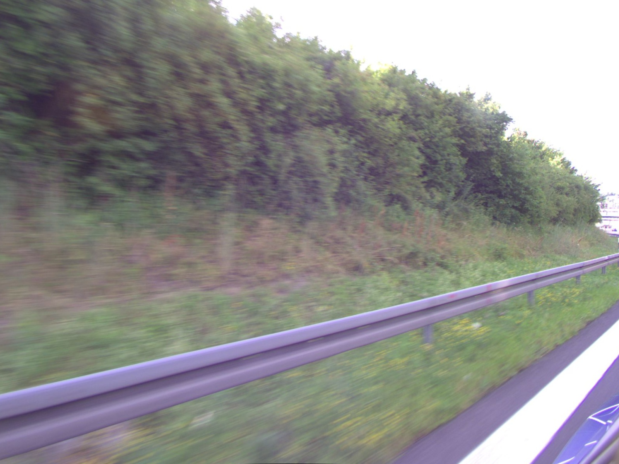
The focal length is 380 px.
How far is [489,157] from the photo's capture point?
1820 cm

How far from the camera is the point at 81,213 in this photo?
601cm

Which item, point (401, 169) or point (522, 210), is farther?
point (522, 210)

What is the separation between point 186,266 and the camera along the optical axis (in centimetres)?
597

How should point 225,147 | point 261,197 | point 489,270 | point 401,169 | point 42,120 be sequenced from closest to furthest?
point 42,120
point 225,147
point 261,197
point 489,270
point 401,169

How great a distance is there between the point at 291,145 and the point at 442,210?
8401 mm

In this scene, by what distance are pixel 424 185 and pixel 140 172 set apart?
11.7 metres

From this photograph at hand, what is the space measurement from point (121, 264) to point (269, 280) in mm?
2369

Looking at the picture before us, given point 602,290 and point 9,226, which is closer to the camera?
point 9,226

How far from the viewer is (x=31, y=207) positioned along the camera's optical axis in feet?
18.3

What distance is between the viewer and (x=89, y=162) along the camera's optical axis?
7011mm

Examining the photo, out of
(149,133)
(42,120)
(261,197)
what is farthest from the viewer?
(261,197)

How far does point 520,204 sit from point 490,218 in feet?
8.35

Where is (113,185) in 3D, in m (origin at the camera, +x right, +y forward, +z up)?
(-3.47, 6.66, 0.81)

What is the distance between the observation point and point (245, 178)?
8744 mm

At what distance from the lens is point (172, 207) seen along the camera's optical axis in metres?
6.85

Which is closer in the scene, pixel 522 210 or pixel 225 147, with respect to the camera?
pixel 225 147

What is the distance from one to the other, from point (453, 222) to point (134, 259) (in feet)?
39.8

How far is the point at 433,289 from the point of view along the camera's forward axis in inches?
340

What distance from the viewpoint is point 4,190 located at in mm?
5203

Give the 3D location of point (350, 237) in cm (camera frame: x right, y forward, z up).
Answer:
(102, 972, -12)

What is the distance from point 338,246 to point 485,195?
13.3 m

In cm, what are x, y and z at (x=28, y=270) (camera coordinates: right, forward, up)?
(-356, 471, -47)
